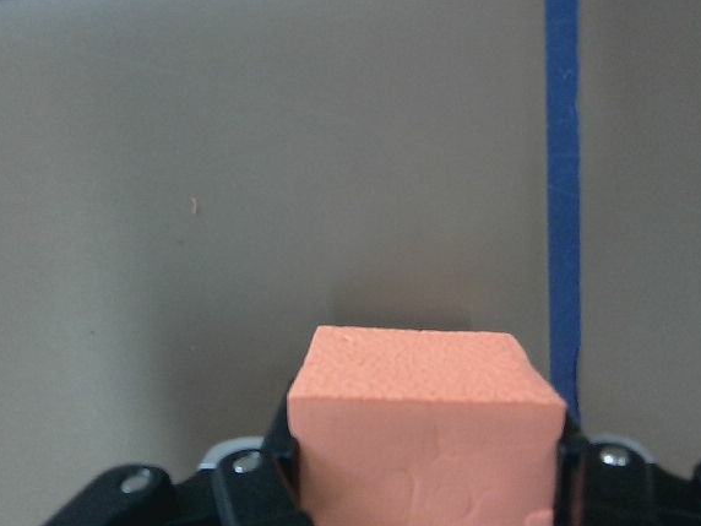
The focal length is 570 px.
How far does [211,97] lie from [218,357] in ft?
0.276

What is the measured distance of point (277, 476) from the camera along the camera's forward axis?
10.9 cm

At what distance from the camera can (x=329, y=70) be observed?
0.177 m

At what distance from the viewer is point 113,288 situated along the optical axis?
19.3cm

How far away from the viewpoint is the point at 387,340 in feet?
0.544

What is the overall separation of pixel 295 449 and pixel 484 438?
4.1cm

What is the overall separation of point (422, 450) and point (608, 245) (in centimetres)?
9.7

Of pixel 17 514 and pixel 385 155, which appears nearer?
pixel 385 155

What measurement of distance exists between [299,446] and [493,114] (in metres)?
0.113

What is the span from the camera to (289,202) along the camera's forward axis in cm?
18.4

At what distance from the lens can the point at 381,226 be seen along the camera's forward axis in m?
0.182

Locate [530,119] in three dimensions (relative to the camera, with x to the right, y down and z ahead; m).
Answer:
(0.055, -0.044, 0.174)

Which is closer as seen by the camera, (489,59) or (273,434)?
(273,434)

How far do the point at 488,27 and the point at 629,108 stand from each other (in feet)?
0.161

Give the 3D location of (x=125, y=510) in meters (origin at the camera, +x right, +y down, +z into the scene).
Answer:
(-0.038, 0.042, 0.098)

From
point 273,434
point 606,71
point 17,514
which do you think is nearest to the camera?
point 273,434

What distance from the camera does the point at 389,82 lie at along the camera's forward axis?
17.6 cm

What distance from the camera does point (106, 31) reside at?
0.182 m

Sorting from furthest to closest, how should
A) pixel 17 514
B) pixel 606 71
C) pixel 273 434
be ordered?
pixel 17 514 > pixel 606 71 > pixel 273 434

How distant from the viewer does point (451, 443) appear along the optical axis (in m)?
0.121

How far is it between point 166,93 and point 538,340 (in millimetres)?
142

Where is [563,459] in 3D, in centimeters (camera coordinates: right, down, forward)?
(4.6, 4.2, 12.0)

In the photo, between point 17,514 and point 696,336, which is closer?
point 696,336
